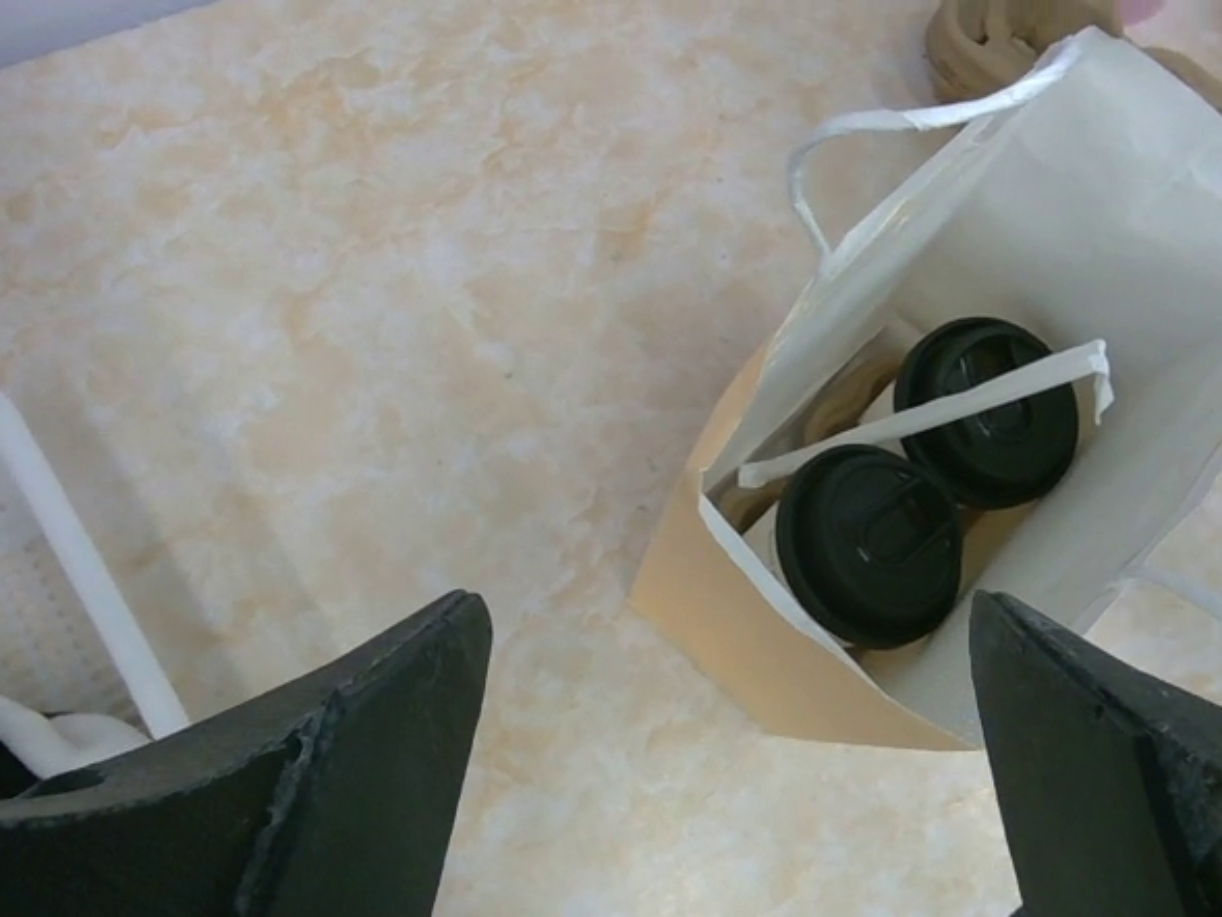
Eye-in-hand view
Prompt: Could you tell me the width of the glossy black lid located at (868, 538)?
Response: Around 8.0 centimetres.

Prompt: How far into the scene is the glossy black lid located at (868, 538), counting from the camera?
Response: Around 36.7 centimetres.

